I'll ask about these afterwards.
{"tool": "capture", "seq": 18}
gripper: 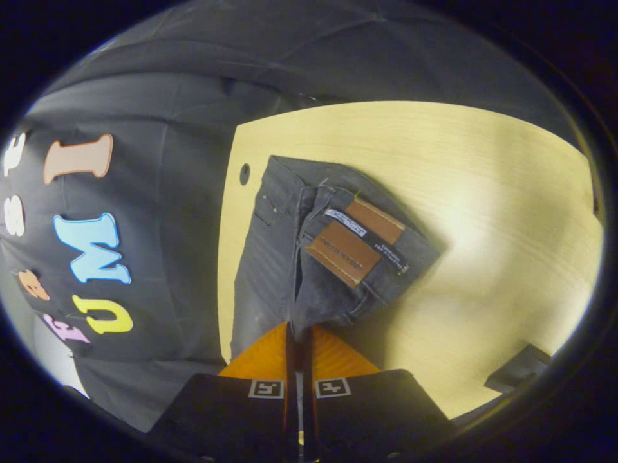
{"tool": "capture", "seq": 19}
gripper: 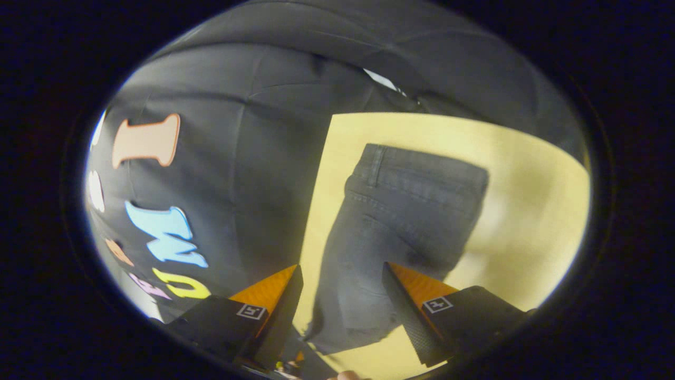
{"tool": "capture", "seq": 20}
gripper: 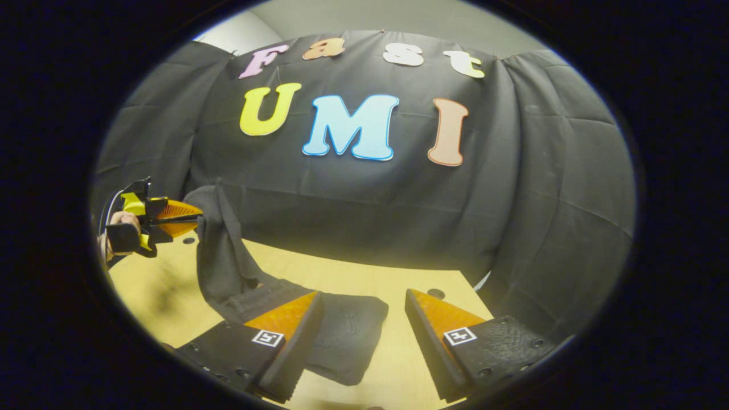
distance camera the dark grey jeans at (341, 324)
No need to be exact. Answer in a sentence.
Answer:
The image puts the dark grey jeans at (341, 324) at a depth of 28 cm.
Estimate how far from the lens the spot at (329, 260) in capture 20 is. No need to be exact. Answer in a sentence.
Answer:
From the lens, the spot at (329, 260) in capture 20 is about 53 cm away.
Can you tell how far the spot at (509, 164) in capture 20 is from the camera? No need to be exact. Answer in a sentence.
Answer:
The estimated depth of the spot at (509, 164) in capture 20 from the camera is 51 cm.
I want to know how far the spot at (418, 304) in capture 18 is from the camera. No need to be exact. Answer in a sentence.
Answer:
The spot at (418, 304) in capture 18 is at a depth of 17 cm.
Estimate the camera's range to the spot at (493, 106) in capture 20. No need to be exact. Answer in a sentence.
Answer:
The distance between the lens and the spot at (493, 106) in capture 20 is 49 cm.
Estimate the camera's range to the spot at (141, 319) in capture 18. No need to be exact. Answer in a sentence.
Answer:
The distance between the lens and the spot at (141, 319) in capture 18 is 62 cm.
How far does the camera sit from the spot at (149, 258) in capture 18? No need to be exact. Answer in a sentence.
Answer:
From where the picture was taken, the spot at (149, 258) in capture 18 is about 55 cm away.
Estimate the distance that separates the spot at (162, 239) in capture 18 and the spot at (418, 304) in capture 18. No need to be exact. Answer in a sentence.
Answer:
The distance separating the spot at (162, 239) in capture 18 and the spot at (418, 304) in capture 18 is roughly 71 cm.
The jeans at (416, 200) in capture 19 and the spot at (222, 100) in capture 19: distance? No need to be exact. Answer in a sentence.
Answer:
Taking depth into account, the jeans at (416, 200) in capture 19 and the spot at (222, 100) in capture 19 are 44 cm apart.
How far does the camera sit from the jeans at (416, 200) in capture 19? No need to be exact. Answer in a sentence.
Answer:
Measured from the camera, the jeans at (416, 200) in capture 19 is 18 cm away.
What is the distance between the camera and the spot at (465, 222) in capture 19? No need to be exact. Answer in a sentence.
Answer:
The spot at (465, 222) in capture 19 is at a depth of 13 cm.
